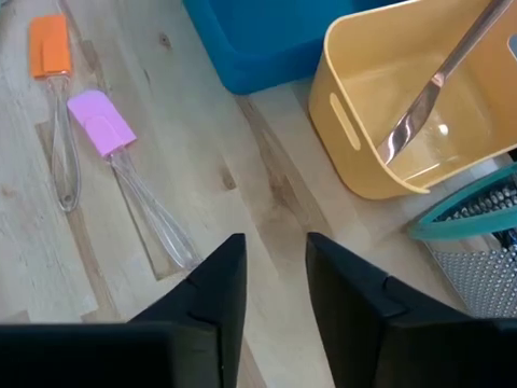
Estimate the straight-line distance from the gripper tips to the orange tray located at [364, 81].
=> 11.1 in
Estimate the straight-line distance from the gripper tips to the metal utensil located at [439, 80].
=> 10.7 in
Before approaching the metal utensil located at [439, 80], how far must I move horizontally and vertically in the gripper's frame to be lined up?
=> 6.1 in to the right; 1.6 in up
